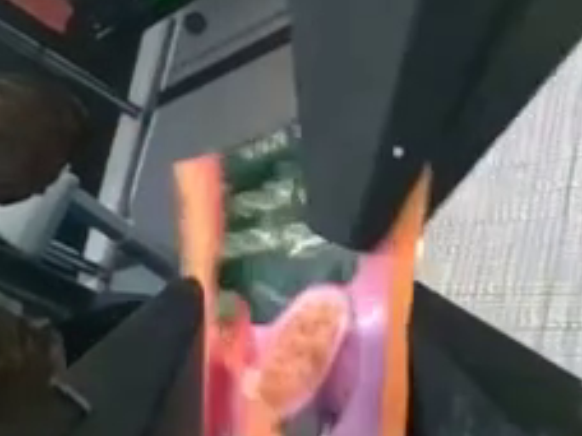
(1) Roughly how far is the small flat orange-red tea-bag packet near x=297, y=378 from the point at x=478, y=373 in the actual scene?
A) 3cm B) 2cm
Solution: A) 3cm
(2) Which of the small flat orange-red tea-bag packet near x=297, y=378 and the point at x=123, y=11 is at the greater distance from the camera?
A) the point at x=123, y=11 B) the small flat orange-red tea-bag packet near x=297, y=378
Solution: A) the point at x=123, y=11
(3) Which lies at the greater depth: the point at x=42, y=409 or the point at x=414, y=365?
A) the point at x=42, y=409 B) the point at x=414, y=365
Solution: B) the point at x=414, y=365
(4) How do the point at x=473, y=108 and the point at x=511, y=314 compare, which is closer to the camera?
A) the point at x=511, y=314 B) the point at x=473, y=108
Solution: B) the point at x=473, y=108
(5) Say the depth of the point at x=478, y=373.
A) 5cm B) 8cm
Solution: B) 8cm
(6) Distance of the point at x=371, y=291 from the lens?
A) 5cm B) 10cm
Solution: B) 10cm
